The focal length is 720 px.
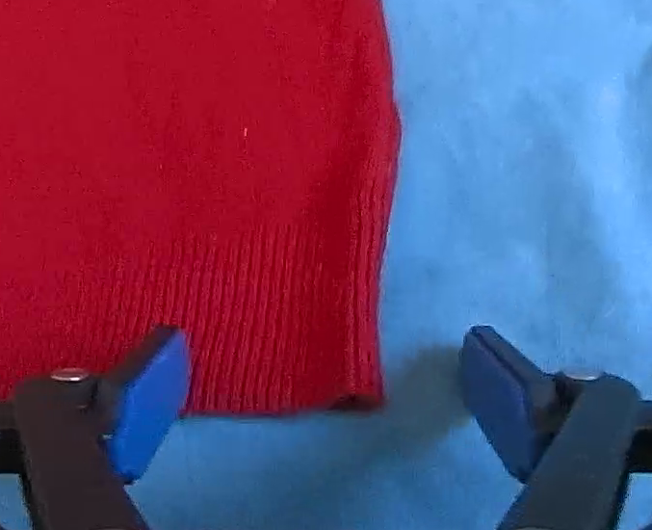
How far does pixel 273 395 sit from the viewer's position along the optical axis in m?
0.177

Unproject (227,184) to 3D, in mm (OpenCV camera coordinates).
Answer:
(-29, -24, 210)

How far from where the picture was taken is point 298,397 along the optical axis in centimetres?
17.6

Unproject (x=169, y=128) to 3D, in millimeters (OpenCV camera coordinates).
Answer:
(-49, -42, 219)

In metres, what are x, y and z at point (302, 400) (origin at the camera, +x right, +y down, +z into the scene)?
(-0.006, 0.033, 0.175)

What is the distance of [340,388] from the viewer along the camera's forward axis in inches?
6.77

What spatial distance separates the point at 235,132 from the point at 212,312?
6.2 centimetres

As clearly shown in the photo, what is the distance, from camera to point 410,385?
0.174 m

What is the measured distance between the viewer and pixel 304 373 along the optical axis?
0.583 feet

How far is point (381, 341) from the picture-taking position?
0.596 feet

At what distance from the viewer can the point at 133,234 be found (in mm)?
195

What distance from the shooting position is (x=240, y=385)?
0.178m

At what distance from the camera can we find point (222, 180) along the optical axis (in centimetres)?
21.1
